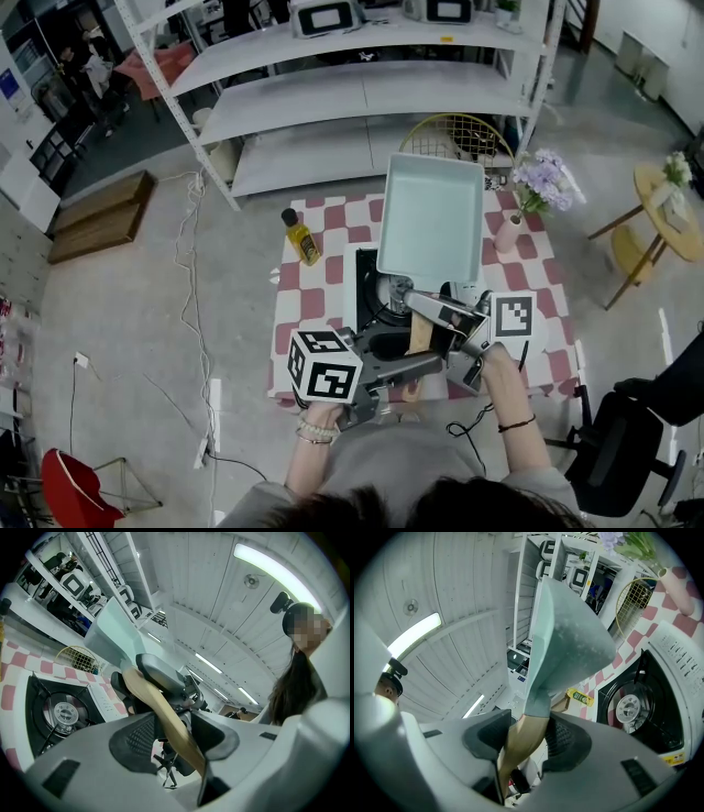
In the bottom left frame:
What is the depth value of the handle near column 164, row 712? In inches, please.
~3.1in.
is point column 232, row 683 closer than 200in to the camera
Yes.
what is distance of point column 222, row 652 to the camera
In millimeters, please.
~2526mm.
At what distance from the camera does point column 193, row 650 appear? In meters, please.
~3.783m.
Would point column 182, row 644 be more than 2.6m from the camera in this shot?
Yes.
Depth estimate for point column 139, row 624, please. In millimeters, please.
~1277mm.
